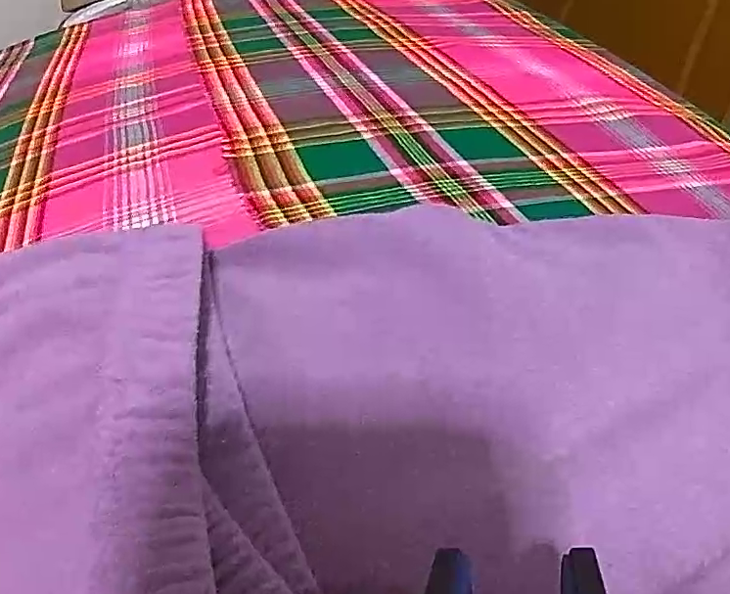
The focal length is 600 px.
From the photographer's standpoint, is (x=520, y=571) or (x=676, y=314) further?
(x=676, y=314)

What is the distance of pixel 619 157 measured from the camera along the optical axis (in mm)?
312

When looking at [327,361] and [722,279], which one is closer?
[327,361]

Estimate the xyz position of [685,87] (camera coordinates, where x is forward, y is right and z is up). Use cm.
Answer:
(101.8, 59.4, 44.3)

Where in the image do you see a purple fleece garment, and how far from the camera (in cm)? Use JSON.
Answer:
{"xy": [368, 408], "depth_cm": 15.9}

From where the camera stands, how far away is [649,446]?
0.152 metres

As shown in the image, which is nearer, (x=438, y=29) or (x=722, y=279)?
(x=722, y=279)

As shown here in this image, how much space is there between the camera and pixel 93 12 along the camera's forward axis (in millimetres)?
1049

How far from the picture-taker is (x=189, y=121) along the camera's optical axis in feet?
1.079

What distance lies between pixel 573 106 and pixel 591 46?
0.537ft

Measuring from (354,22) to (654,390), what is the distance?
0.428 meters

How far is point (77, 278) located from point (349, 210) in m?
0.119

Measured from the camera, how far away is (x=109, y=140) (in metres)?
0.320

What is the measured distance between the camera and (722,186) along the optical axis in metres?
0.299

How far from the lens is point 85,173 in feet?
0.961

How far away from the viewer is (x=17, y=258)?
0.595 ft

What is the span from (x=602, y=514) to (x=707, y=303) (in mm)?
105

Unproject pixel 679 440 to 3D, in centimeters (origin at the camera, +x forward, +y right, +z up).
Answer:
(15.4, 9.1, -4.1)
